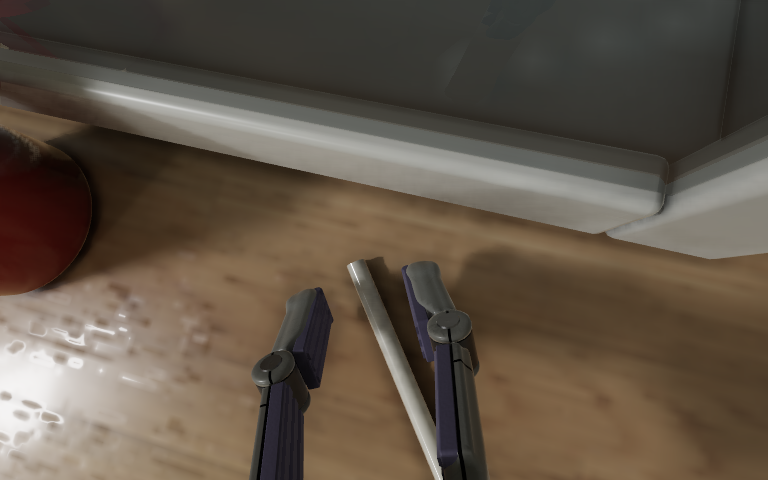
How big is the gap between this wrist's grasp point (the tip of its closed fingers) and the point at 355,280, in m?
0.03

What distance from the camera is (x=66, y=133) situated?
0.600 ft

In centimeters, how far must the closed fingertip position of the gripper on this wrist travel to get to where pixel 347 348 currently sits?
3.6

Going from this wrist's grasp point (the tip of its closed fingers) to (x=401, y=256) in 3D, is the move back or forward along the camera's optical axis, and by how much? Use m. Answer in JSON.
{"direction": "forward", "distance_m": 0.032}

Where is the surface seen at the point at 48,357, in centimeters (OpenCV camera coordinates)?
(-14.9, 5.2, 16.7)

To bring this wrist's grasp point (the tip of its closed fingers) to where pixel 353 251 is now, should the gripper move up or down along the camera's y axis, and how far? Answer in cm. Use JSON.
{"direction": "up", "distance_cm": 2.1}

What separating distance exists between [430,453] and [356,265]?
7.6 cm

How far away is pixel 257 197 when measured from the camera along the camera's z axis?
0.554 ft

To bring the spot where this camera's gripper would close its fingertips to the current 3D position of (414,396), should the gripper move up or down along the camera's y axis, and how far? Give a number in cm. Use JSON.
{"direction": "down", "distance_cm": 3.3}

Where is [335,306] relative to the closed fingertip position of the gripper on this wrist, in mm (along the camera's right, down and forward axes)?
(-15, 2, 32)

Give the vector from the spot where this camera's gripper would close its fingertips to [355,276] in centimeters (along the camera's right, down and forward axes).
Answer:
(-0.6, -1.1, 2.6)

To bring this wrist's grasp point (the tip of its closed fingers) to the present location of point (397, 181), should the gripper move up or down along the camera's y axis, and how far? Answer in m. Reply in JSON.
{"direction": "up", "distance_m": 0.047}

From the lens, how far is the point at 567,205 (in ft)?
0.37

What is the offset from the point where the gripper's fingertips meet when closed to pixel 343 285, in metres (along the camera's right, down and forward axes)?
(-0.011, -0.007, 0.033)

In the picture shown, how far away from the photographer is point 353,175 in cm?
14.0

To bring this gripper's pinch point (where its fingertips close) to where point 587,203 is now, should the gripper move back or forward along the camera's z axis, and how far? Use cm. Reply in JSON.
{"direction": "back", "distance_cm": 1.9}

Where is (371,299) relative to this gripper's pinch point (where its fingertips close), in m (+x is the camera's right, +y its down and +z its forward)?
(0.001, -0.002, 0.023)

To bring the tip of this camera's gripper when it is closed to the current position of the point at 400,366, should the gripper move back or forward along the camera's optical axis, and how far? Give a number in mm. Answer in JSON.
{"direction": "forward", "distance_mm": 18}
